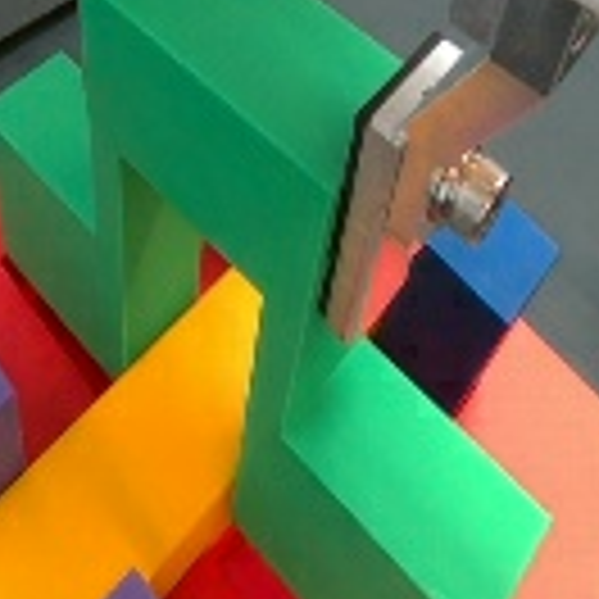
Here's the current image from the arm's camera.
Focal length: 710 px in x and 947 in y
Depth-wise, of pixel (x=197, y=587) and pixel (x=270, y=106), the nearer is pixel (x=270, y=106).
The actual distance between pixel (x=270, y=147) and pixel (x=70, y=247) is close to 3.7 in.
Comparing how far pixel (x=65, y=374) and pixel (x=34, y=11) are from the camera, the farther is pixel (x=34, y=11).
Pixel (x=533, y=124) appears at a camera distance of 16.4 in.
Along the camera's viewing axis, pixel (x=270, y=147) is 4.8 in out.
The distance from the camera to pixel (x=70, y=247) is 7.6 in.
